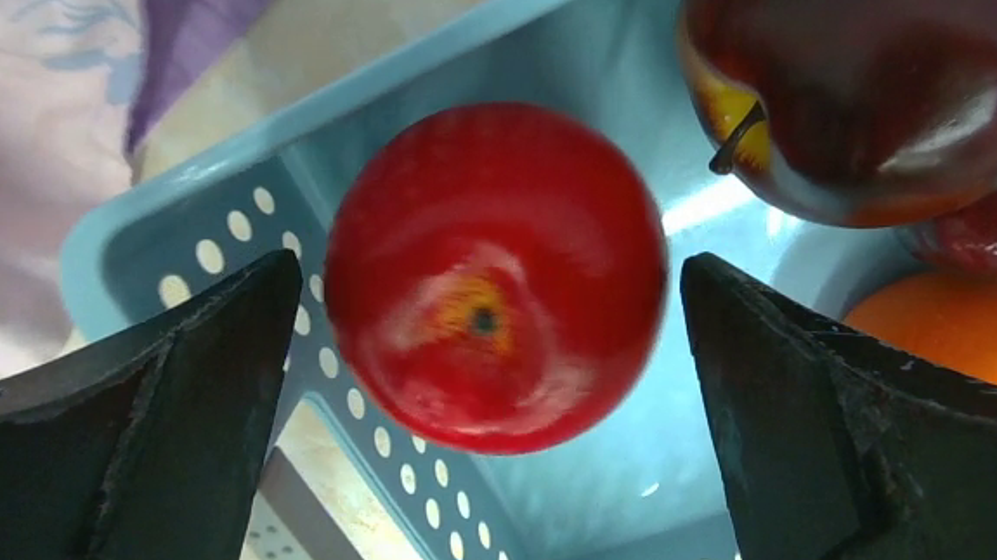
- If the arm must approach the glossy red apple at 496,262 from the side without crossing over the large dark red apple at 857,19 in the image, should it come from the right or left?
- left
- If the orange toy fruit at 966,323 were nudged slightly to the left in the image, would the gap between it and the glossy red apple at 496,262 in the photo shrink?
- yes
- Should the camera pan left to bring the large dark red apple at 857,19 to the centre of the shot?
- no
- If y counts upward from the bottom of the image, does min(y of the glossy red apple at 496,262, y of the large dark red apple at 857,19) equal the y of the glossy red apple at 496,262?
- yes
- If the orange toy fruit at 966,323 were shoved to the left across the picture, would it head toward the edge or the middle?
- the middle
